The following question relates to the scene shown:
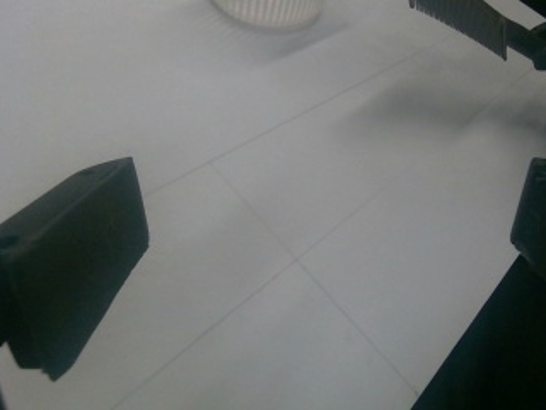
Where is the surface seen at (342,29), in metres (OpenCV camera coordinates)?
(0.073, -0.184, 0.383)

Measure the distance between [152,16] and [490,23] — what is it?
28.7 centimetres

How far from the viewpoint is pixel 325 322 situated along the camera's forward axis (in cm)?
22.2

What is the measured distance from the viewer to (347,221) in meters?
0.262

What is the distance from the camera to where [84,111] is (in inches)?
10.59

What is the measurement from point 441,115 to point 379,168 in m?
0.107

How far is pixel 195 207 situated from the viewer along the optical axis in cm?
24.6

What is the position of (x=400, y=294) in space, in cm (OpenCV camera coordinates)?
(8.5, 6.0, 24.0)

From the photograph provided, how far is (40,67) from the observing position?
281 millimetres

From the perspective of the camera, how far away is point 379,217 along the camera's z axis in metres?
0.269

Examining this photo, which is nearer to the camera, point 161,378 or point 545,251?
point 545,251

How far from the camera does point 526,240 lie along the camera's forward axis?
0.260ft

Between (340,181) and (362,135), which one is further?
(362,135)

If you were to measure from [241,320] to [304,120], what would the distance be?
0.557ft

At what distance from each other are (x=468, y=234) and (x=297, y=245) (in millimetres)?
139

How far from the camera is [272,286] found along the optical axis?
227mm

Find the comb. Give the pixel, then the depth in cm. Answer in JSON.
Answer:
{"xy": [463, 19], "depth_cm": 27.2}

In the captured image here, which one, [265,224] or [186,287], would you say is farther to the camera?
[265,224]
